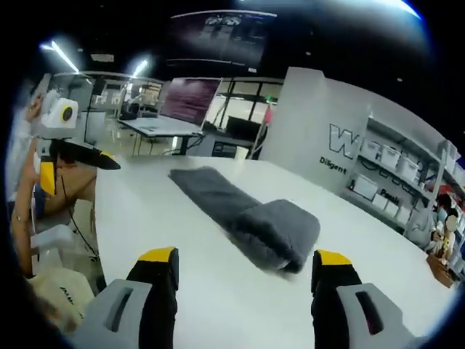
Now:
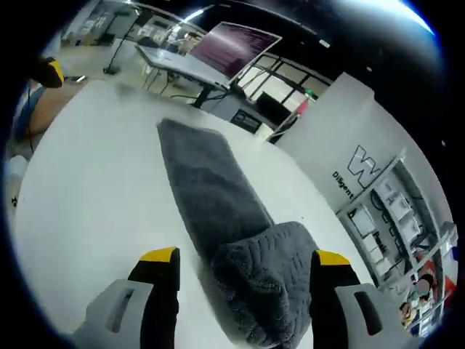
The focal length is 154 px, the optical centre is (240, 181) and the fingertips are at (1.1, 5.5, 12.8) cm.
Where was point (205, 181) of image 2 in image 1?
[214, 196]
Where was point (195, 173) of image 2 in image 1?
[206, 194]
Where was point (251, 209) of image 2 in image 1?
[248, 202]
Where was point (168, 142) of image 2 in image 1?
[181, 183]
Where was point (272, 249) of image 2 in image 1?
[263, 211]
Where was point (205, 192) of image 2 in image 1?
[217, 201]
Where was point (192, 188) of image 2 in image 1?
[209, 201]
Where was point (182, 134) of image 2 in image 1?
[187, 175]
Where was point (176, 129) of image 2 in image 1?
[182, 174]
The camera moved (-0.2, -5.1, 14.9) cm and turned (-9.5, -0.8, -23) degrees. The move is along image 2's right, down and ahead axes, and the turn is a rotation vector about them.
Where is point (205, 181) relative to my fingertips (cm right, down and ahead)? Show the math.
Match in image 1: (214, 196)
Lens distortion: small
Without the rotation = (214, 196) rotated by (9.5, 0.8, 23) degrees = (217, 160)
Shift in y = 160 − 181 = -21 px
Pixels from centre = 160 − 181 = -21 px
Depth = (focal length × move down − pixels from centre × move ahead) ÷ shift = (154 × (-5.1) − (-21) × 14.9) ÷ (-21) = (-785.4 − (-312.9)) ÷ (-21) = -472.5 ÷ (-21) = 22.5 cm
Right of the camera = (x − centre x) × depth ÷ focal length = (205 − 240) × 22.5 ÷ 154 = -5.1 cm
Down from the camera = (y − centre y) × depth ÷ focal length = (181 − 181) × 22.5 ÷ 154 = 0.0 cm
From the fingertips = (right, down, depth) − fingertips = (-5.1, 0.0, 22.5) − (1.1, 5.5, 12.8) = (-6.2, -5.5, 9.7) cm
Between the fingers? no
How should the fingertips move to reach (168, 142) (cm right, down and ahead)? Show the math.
Match in image 1: (181, 183)
Lens distortion: too large to triangulate
Estimated depth ≈ 24.3 cm
Right of the camera ≈ -12.6 cm
Down from the camera ≈ -6.7 cm
From the fingertips = (right, down, depth) − fingertips = (-12.6, -6.7, 24.3) − (1.1, 5.5, 12.8) = (-13.7, -12.2, 11.5) cm
Between the fingers? no
